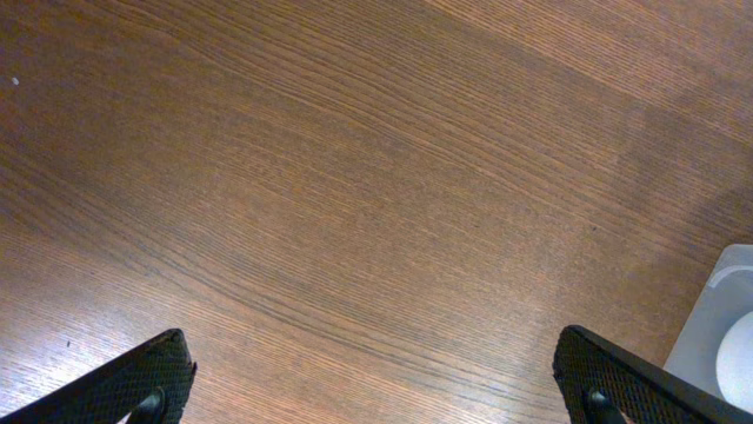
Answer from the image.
the container located at (720, 330) observed depth (cm) ... 30.2
the container located at (720, 330) left-right offset (cm; count right as positive) ... 27.5
